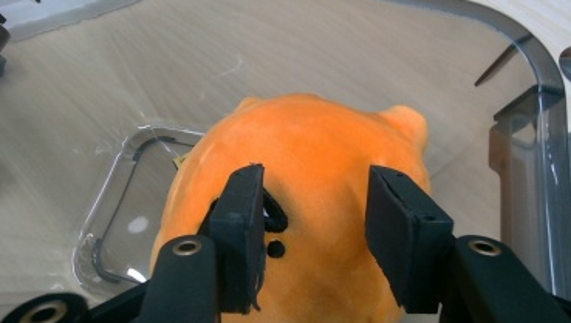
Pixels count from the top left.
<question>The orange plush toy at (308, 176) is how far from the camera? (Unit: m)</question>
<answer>0.103</answer>
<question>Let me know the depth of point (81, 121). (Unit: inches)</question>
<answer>10.2</answer>
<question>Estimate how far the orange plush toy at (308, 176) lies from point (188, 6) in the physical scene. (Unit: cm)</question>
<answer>26.4</answer>
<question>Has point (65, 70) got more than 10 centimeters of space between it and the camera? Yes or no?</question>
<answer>yes</answer>
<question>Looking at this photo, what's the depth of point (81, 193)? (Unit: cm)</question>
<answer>23.6</answer>
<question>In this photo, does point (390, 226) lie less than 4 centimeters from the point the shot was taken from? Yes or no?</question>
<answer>no</answer>
